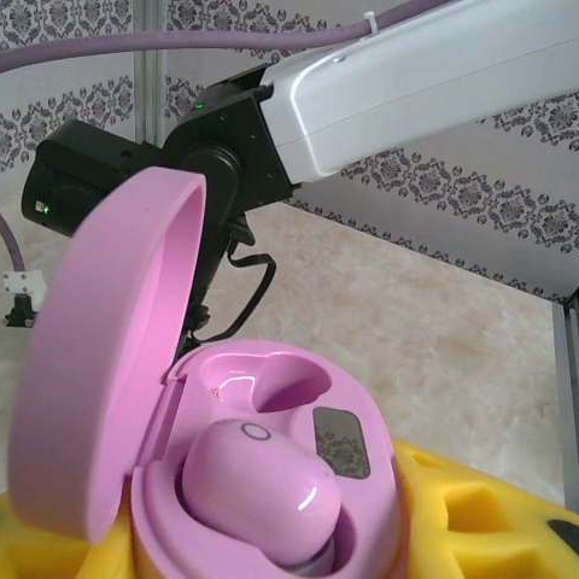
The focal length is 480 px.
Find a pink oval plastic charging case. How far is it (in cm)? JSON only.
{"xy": [128, 264], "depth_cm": 5.4}
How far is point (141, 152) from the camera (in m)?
0.294
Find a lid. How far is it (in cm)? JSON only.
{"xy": [104, 334], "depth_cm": 5.0}
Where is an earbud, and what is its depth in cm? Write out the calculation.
Location: (255, 485)
Endpoints: (189, 449), (334, 529)
Size in the image = √((334 - 189)² + (529 - 449)²) = 166 px
Physical size ≈ 2.1 cm
Distance from the camera = focal length · physical size / size in the image = 480 · 2.1 / 166 = 6.1 cm
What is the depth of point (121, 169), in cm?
27.5
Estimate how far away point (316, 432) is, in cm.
7.7
